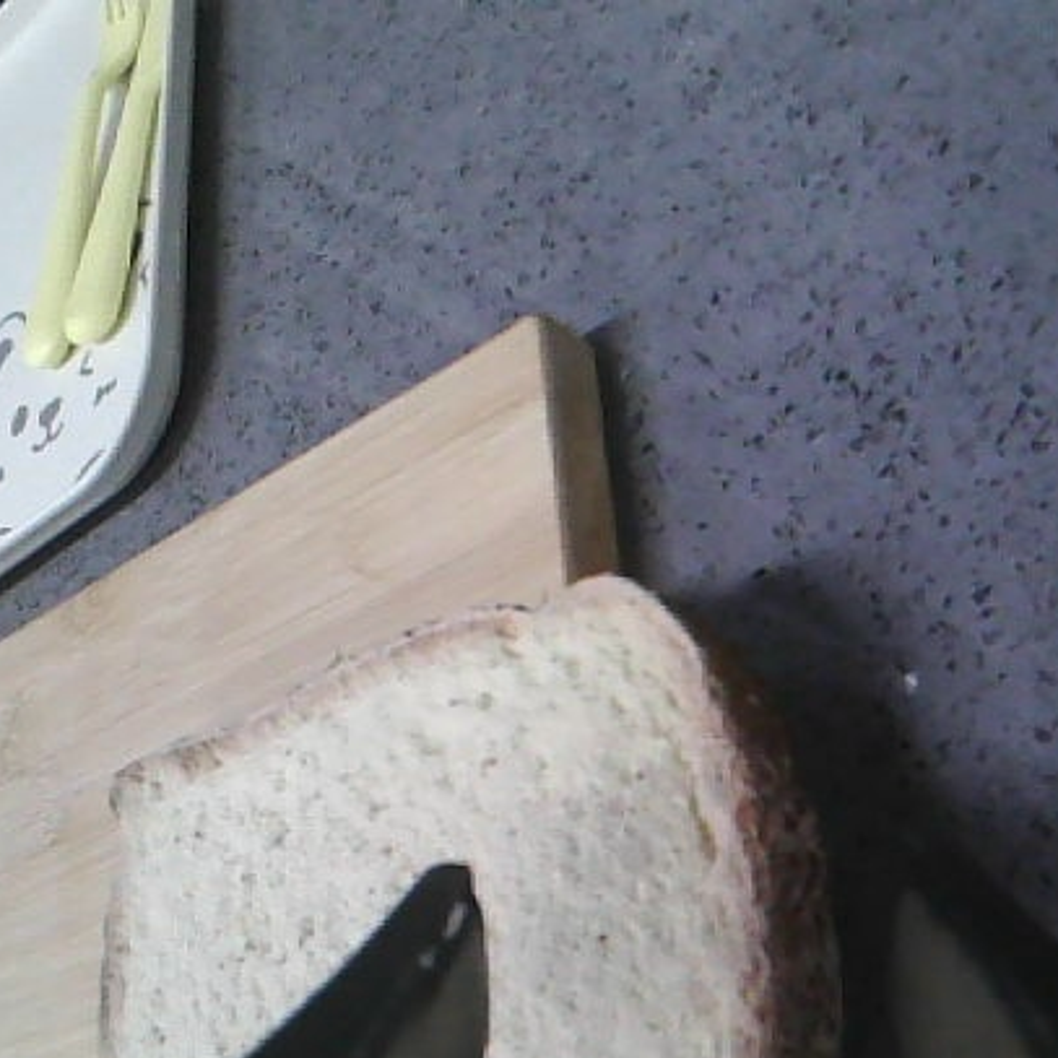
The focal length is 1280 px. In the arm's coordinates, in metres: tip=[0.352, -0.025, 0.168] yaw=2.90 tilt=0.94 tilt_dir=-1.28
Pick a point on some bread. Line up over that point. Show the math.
Bread: pixel (562, 747)
Where the gripper would land: (1008, 1003)
Error right in the picture ≈ -0.047 m
Error up in the picture ≈ 0.036 m
Picture right, in the arm's axes = (cos(yaw), sin(yaw)) = (cos(2.90), sin(2.90)) = (-0.971, 0.239)
Picture up, in the arm's axes = (-sin(yaw), cos(yaw)) = (-0.239, -0.971)
Move = error right × picture right + error up × picture up = -0.047 × (-0.971, 0.239) + 0.036 × (-0.239, -0.971) = (0.037, -0.046) m
Goal = tip + move = (0.352, -0.025) + (0.037, -0.046) = (0.389, -0.071) m
Length of the move = √(0.037² + (-0.046)²) = 0.059 m
Lined up before moving (within 0.02 m)? 0.059 ≥ 0.02, so no
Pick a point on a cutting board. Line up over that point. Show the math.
Cutting board: pixel (464, 495)
Where the gripper would land: (1008, 1003)
Error right in the picture ≈ -0.087 m
Error up in the picture ≈ 0.096 m
Picture right, in the arm's axes = (cos(yaw), sin(yaw)) = (cos(2.90), sin(2.90)) = (-0.971, 0.239)
Picture up, in the arm's axes = (-sin(yaw), cos(yaw)) = (-0.239, -0.971)
Move = error right × picture right + error up × picture up = -0.087 × (-0.971, 0.239) + 0.096 × (-0.239, -0.971) = (0.062, -0.114) m
Goal = tip + move = (0.352, -0.025) + (0.062, -0.114) = (0.414, -0.139) m
Length of the move = √(0.062² + (-0.114)²) = 0.130 m
Lined up before moving (within 0.02 m)? 0.130 ≥ 0.02, so no
